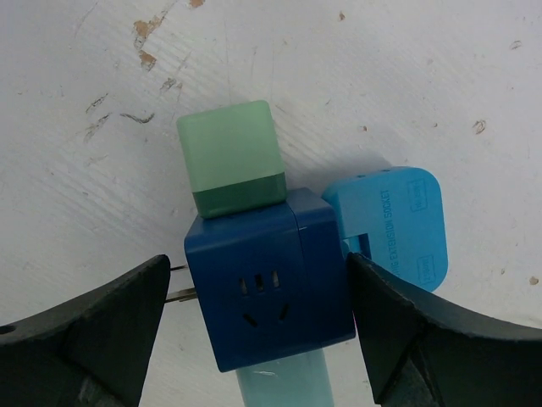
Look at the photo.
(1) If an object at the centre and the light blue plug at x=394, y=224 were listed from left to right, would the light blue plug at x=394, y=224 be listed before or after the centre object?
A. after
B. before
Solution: A.
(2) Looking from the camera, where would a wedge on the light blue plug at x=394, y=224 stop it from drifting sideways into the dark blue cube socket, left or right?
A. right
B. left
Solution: B.
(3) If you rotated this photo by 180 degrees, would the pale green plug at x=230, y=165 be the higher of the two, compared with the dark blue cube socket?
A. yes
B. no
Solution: B.
